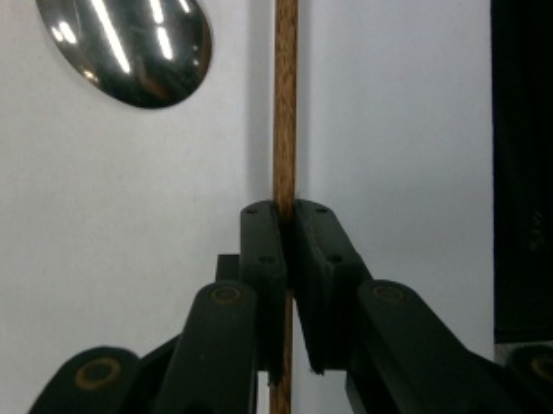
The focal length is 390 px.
how far behind pixel (325, 266), depth-wise, is pixel (54, 25) in cm?
4 centimeters.
From the camera, how far is pixel (390, 72) in cm?
11 centimeters.
What distance separates pixel (390, 72) from pixel (54, 25) in cm?
10 centimeters.
how far away is pixel (451, 233) from the camera in this shot
Answer in cm.
12 centimeters.
is the camera less than 2.9 centimeters away from pixel (320, 282)
No.
In the actual world, pixel (200, 142) is how far from pixel (320, 282) in cm?
6 centimeters.
